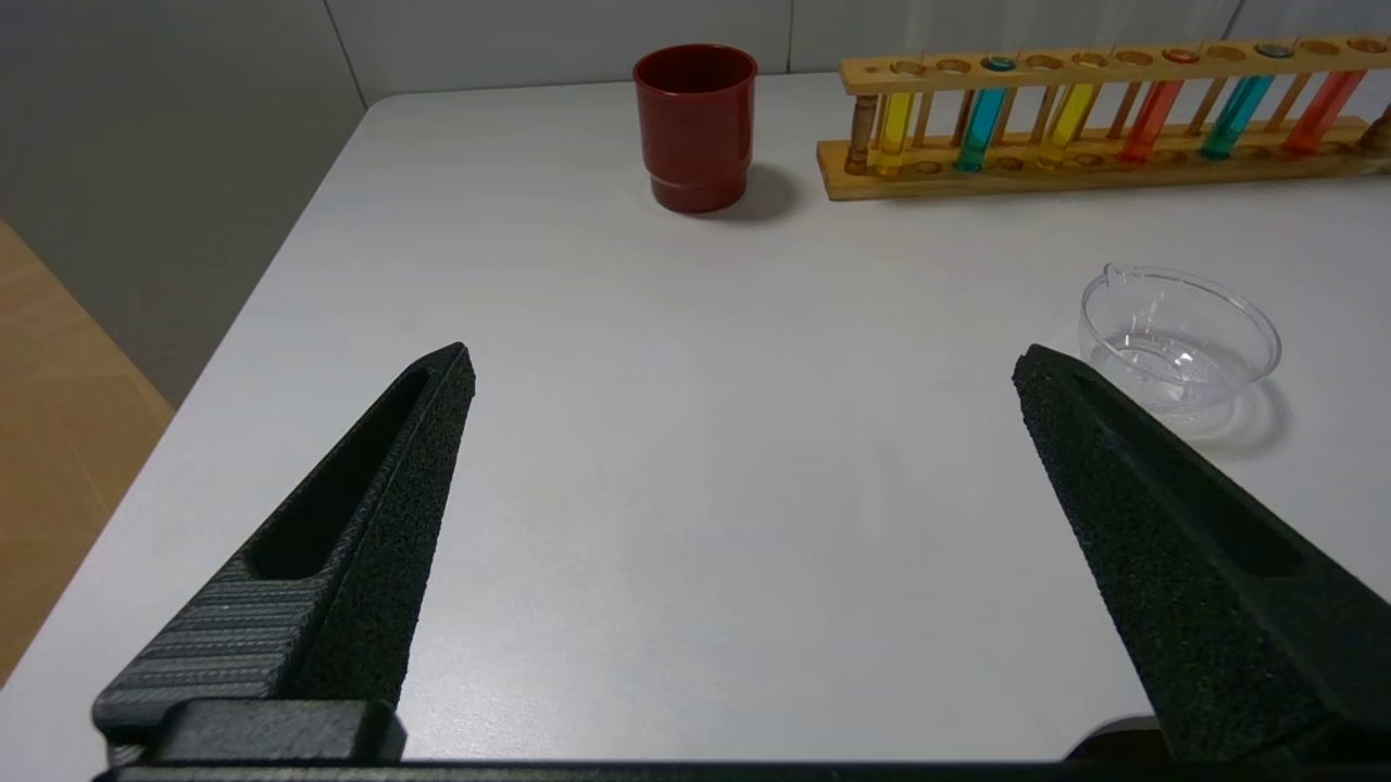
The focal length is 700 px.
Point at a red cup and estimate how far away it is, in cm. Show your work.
Pixel: (692, 77)
Endpoints: (694, 45), (694, 212)
Size in the image = 212 - 45 = 167 px
Real size ≈ 11.5 cm
Distance = focal length * real size / size in the image = 700 * 11.5 / 167 = 48.2 cm
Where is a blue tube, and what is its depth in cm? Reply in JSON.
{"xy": [1229, 126], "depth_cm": 48.4}
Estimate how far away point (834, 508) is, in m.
0.327
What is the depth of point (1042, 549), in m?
0.308
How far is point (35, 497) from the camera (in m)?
1.394
